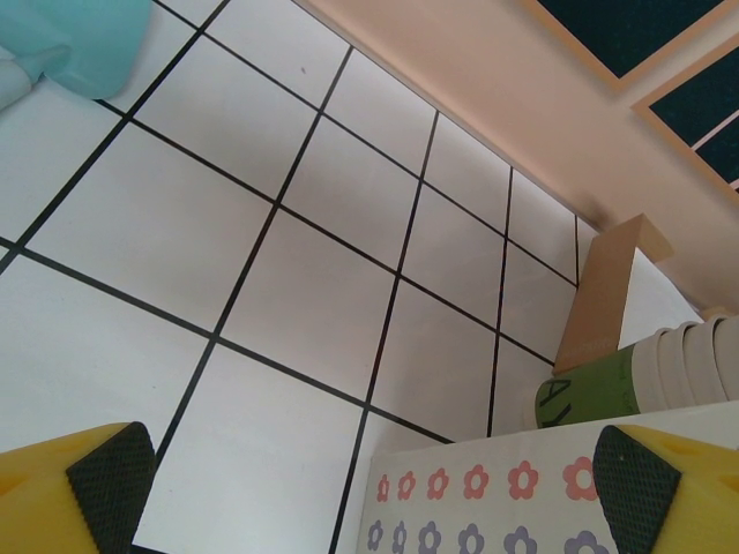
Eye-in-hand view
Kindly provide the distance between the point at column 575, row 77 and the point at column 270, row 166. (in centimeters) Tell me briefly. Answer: Around 30.7cm.
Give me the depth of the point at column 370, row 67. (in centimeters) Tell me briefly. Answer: Looks like 41.0cm.
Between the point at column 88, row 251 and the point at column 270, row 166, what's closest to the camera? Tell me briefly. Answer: Should be the point at column 88, row 251.
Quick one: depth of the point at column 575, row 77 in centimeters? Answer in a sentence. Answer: That's 42.4cm.
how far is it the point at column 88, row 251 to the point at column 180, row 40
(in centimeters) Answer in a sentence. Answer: I'd say 16.9cm.
